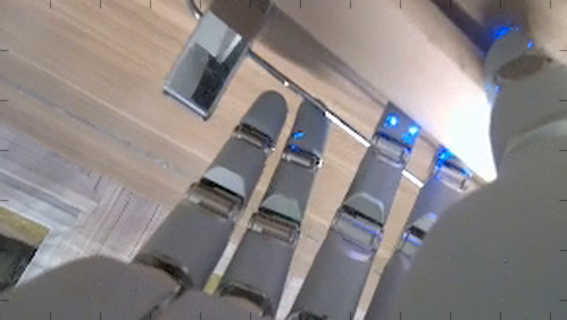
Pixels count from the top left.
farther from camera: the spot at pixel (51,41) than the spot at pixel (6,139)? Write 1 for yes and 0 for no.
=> 0
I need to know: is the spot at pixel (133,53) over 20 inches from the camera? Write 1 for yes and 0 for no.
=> 0
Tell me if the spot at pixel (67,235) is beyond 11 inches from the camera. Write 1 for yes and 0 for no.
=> 1
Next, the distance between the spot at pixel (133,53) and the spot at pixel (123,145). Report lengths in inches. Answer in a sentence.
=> The real-world distance between the spot at pixel (133,53) and the spot at pixel (123,145) is approximately 8.7 inches.
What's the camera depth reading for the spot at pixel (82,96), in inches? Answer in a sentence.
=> The distance from the camera to the spot at pixel (82,96) is 16.0 inches.
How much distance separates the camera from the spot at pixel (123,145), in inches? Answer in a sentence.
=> The camera depth at the spot at pixel (123,145) is 19.1 inches.
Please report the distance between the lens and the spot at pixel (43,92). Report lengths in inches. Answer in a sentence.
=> The range from the camera to the spot at pixel (43,92) is 18.1 inches.
